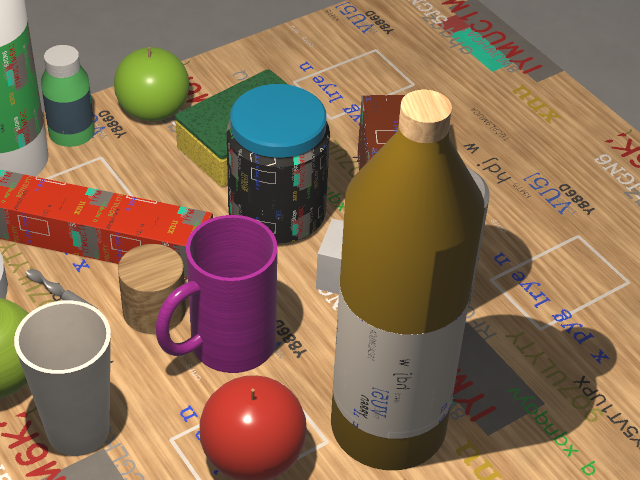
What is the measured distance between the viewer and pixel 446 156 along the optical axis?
783mm

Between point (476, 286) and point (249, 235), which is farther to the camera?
point (476, 286)

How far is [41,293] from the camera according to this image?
1071 mm

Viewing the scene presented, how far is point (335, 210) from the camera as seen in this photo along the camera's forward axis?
1.149m

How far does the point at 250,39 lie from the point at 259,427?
52.8 centimetres

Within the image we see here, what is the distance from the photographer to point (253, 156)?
1.050 meters

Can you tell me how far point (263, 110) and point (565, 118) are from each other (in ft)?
1.093

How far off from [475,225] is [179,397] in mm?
309

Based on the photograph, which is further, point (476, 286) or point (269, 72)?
point (269, 72)

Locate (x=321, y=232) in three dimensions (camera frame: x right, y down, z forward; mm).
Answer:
(1, -6, 1130)

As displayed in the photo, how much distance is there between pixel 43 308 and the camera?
916 mm

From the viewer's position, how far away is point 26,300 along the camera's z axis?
106.5 centimetres

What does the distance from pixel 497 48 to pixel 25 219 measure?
0.513m

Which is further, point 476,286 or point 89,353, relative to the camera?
point 476,286

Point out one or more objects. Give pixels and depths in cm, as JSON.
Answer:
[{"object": "cylinder", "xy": [149, 285], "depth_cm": 101.1}, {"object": "cup", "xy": [74, 390], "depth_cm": 89.5}]

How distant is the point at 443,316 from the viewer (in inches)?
33.36

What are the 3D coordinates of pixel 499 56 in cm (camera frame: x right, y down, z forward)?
(17.9, -18.3, 130.9)

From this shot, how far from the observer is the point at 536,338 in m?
1.055
